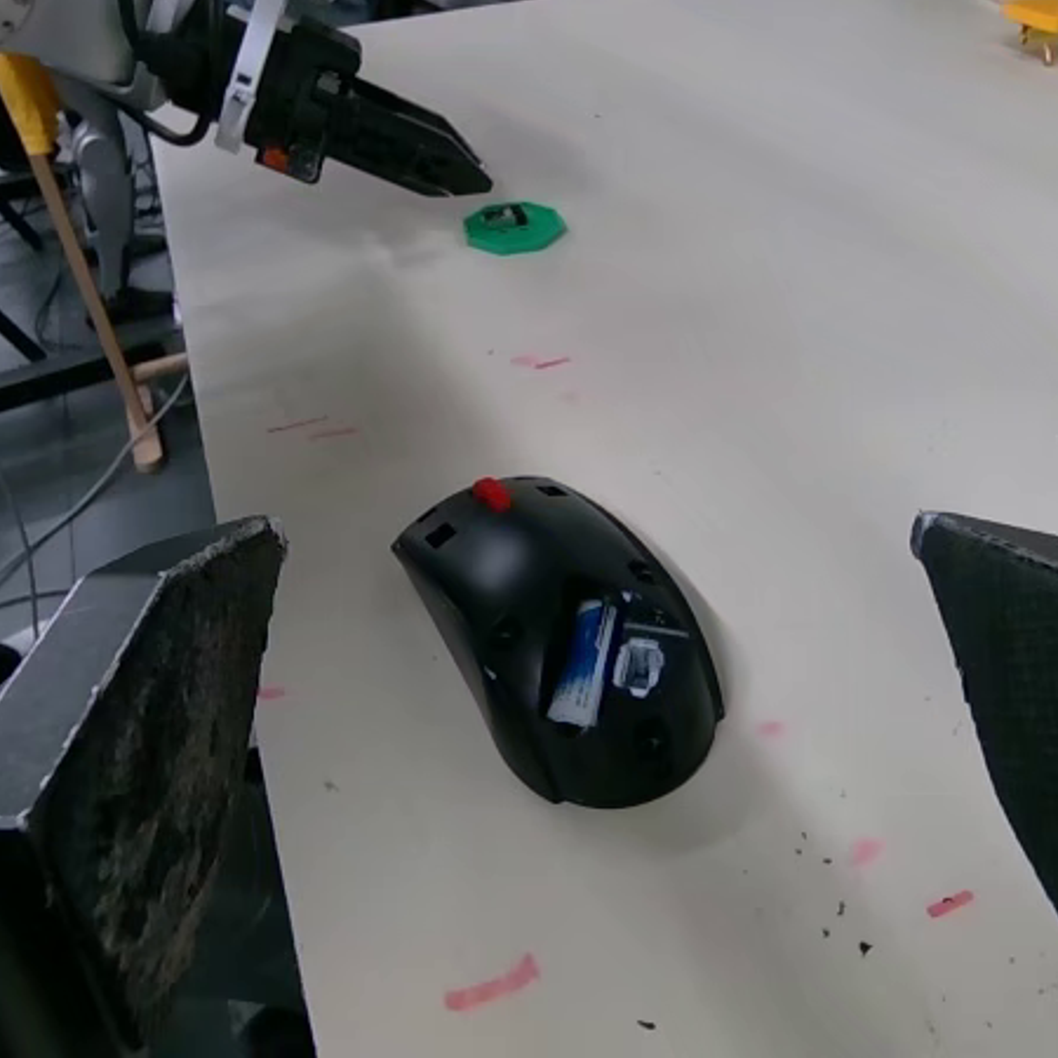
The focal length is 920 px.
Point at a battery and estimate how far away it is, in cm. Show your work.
Position in the image: (584, 650)
Opposite edges: (570, 725), (597, 601)
Span in the image = sqrt((597 - 570)**2 + (725 - 601)**2) = 127 px
Real span ~ 3.2 cm
Depth = focal length * real span / span in the image = 920 * 3.2 / 127 = 23.2 cm
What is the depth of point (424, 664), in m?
0.26
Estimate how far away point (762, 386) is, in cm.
34.1
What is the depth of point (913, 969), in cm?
18.5
